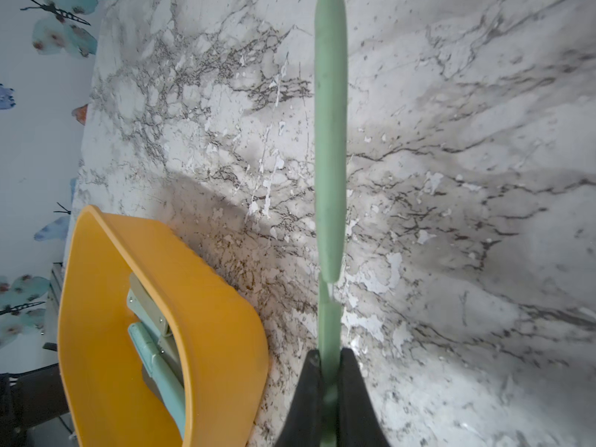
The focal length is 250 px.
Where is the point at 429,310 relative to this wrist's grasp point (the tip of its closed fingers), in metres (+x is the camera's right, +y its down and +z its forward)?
(0.055, -0.010, 0.023)

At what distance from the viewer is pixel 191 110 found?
275 millimetres

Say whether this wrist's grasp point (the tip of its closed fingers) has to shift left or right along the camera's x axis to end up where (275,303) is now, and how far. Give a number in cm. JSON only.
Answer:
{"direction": "left", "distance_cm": 2.6}

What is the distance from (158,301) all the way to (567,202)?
0.199m

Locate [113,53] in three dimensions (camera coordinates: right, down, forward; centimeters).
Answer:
(-30.0, -26.1, 44.3)

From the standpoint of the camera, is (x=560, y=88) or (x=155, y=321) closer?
(x=560, y=88)

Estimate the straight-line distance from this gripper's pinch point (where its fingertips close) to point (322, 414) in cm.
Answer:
1.9

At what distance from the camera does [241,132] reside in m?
0.220

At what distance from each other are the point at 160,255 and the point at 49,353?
0.626 metres

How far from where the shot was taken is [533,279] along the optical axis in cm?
9.3

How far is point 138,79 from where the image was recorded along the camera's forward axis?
1.222 ft

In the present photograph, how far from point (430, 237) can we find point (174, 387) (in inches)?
8.43

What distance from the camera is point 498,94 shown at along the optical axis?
104 millimetres

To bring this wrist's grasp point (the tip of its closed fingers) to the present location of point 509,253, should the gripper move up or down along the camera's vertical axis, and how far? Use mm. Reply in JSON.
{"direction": "up", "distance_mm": 38}

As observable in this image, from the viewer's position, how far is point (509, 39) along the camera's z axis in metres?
0.103

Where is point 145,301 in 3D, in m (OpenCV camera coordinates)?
(-0.152, 0.073, 0.270)

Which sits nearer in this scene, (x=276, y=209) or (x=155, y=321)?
(x=276, y=209)

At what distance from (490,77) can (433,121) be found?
0.028 metres

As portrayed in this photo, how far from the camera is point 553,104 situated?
3.61 inches

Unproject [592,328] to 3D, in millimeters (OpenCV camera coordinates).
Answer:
(109, 37, 82)

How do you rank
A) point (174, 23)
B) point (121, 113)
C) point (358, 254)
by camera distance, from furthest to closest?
point (121, 113), point (174, 23), point (358, 254)

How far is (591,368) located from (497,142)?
0.290 ft

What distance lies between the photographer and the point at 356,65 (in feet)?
0.499

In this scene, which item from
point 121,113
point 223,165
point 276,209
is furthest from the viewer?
point 121,113

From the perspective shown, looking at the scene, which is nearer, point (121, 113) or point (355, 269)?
point (355, 269)

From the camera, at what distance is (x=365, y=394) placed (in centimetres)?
7.0

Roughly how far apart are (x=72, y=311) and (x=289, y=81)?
12.20 inches
